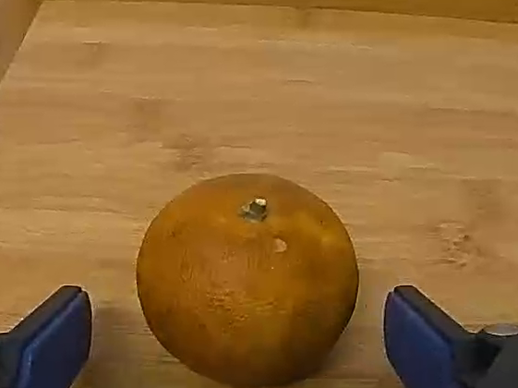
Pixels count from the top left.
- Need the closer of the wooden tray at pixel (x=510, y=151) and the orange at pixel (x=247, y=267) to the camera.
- the orange
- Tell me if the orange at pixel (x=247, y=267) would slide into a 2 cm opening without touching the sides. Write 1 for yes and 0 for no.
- 0
